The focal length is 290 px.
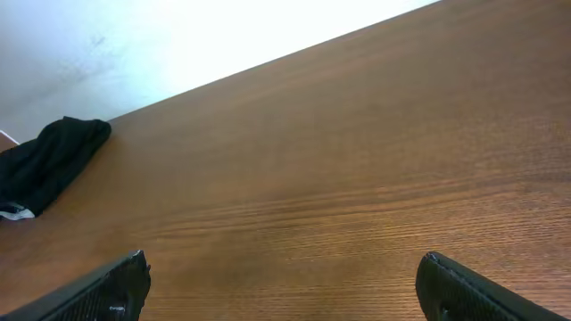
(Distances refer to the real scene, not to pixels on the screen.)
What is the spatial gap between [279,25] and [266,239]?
0.437m

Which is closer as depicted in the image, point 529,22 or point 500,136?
point 500,136

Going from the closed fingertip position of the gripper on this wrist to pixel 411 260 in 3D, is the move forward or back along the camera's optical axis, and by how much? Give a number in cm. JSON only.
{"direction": "forward", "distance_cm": 12.8}

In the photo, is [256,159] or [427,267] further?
[256,159]

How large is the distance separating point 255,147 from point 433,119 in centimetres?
22.8

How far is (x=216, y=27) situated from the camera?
1.900 ft

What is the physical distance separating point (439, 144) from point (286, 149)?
0.178 m

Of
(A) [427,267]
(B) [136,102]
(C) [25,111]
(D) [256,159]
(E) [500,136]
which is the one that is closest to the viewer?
(A) [427,267]

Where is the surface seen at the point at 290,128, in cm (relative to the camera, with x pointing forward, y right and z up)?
(41.1, 1.1, 4.3)

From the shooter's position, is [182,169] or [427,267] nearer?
[427,267]

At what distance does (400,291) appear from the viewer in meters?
0.211

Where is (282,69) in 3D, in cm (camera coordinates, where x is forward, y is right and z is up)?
(55.9, -0.1, 17.3)

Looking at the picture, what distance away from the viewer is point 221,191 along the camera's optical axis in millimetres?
376

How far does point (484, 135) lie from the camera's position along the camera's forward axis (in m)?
0.275

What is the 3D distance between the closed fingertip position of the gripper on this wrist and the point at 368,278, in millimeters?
159

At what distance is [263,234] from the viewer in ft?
0.980

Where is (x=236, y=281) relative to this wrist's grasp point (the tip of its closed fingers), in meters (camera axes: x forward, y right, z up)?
(0.177, -0.043, -0.080)

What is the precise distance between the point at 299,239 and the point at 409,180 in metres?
0.118

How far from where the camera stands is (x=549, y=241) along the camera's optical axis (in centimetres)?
19.6

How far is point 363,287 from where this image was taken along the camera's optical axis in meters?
0.223

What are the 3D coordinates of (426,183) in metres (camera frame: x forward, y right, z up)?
(0.265, 0.131, -0.022)

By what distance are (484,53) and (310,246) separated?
323 mm

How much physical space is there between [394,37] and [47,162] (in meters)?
0.698

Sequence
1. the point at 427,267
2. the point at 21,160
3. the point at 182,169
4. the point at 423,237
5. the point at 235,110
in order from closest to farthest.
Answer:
the point at 427,267, the point at 423,237, the point at 182,169, the point at 235,110, the point at 21,160

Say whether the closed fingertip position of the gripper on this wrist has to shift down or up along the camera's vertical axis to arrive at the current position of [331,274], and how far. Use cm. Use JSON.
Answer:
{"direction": "down", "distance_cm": 6.1}

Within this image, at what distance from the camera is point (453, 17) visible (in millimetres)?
446

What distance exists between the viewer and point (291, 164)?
0.358m
